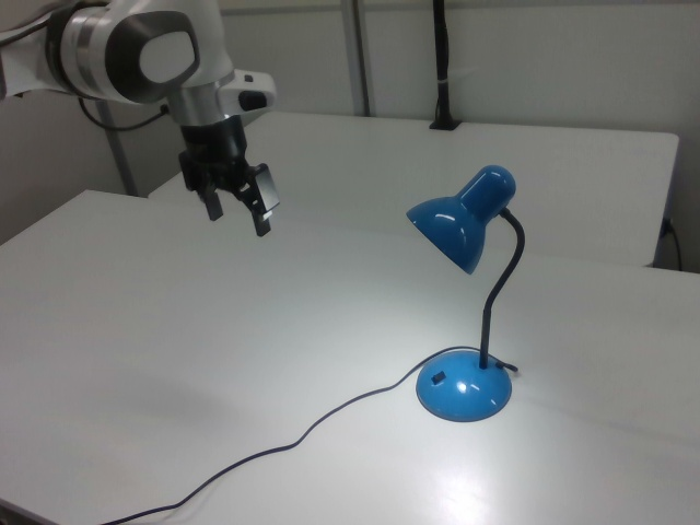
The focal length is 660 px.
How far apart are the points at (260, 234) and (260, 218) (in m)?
0.028
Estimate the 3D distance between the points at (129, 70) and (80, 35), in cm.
6.6
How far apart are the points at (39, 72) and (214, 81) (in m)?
0.184
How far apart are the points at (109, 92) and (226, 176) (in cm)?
19.8
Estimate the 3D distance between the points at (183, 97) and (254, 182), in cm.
12.9
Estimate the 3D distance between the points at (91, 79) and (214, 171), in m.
0.213
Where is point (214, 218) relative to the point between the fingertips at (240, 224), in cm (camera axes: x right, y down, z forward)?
-3.9, -1.0, 1.9
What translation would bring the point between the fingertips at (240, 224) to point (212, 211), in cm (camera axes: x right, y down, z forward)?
-4.0, -1.9, 1.2
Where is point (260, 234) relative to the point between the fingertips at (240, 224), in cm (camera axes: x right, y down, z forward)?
3.3, 1.5, -3.4
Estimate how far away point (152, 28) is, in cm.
66.6
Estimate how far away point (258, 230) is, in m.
0.878
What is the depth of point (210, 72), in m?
0.756
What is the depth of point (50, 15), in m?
0.707
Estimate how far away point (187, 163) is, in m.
0.888
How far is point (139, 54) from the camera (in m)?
0.658
